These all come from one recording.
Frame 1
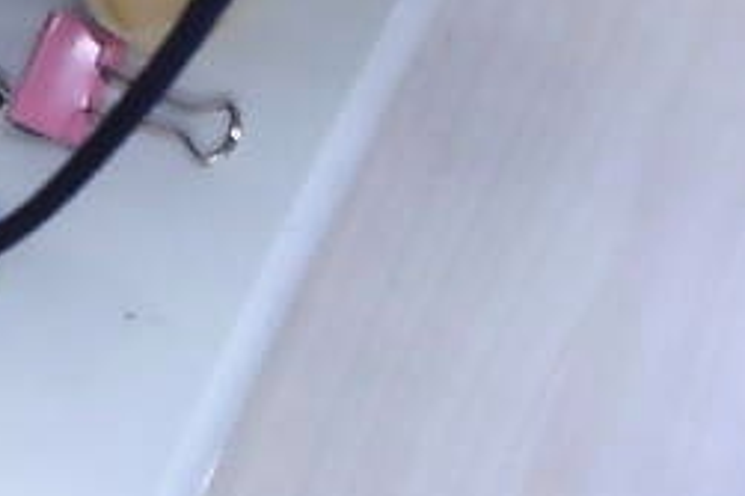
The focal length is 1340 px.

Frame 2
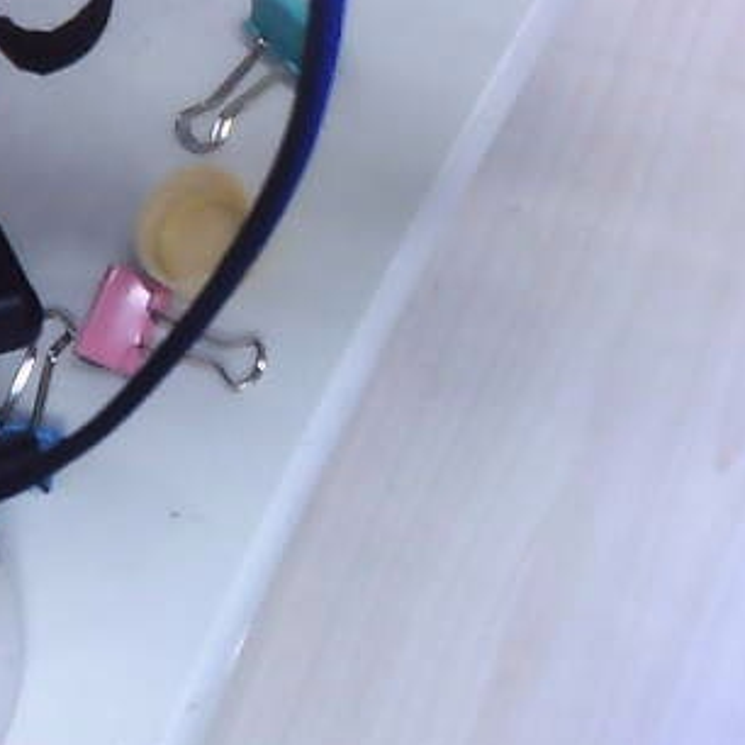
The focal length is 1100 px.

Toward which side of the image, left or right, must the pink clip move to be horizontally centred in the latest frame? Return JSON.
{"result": "right"}
